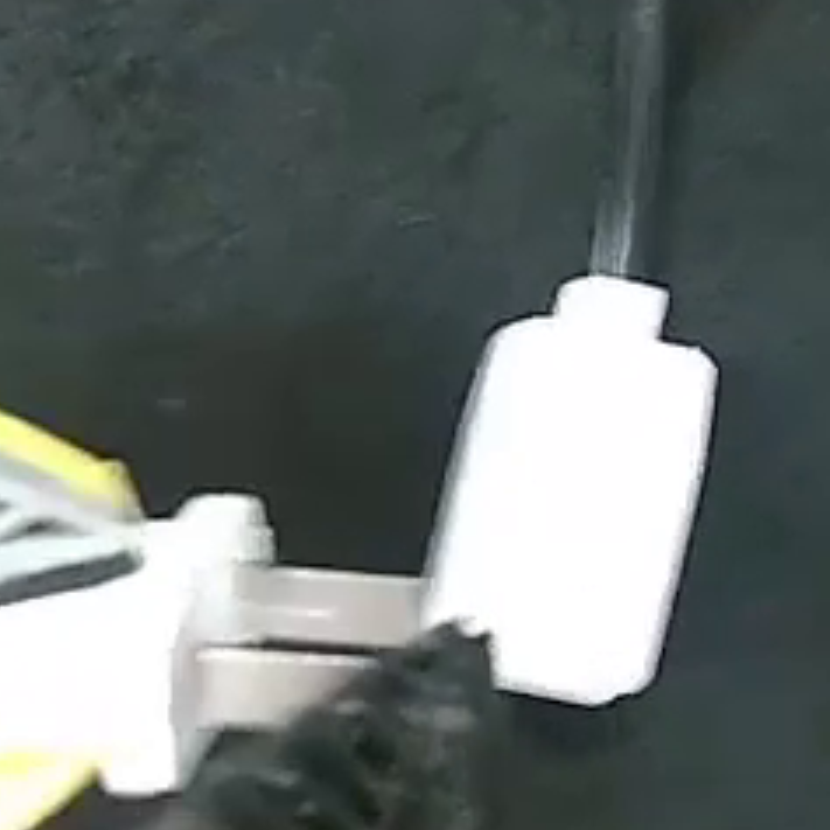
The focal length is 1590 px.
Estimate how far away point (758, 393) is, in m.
0.238
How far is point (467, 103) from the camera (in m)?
0.227
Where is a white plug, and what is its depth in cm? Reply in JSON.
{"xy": [562, 534], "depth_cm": 21.7}
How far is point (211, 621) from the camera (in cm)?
12.9
